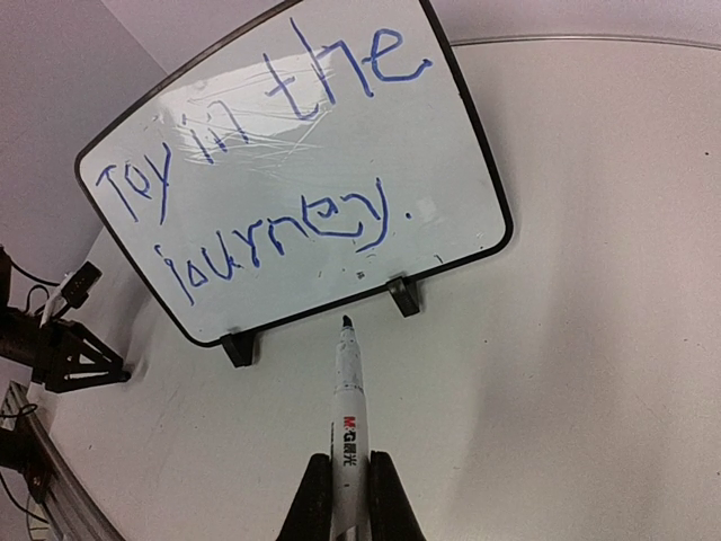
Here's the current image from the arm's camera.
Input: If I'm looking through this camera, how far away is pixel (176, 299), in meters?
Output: roughly 0.324 meters
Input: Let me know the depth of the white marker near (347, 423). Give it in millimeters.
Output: roughly 98 millimeters
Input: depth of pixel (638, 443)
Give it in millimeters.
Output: roughly 180 millimeters
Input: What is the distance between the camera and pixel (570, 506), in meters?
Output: roughly 0.182 meters
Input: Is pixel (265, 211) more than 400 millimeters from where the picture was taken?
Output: no
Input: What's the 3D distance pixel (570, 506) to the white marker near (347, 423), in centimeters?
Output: roughly 18.9 centimeters
